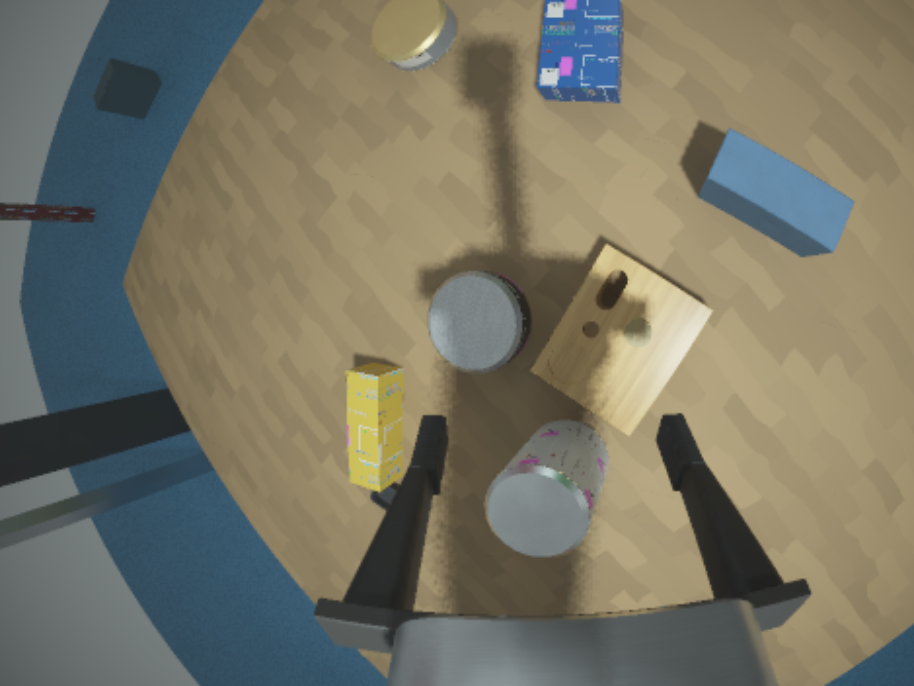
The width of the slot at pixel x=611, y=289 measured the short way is 0.016 m.
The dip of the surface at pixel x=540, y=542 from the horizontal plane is 0 degrees.
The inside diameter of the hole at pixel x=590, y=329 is 0.013 m.
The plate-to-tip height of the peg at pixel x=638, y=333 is 0.007 m.
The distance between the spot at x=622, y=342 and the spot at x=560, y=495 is 0.123 m.
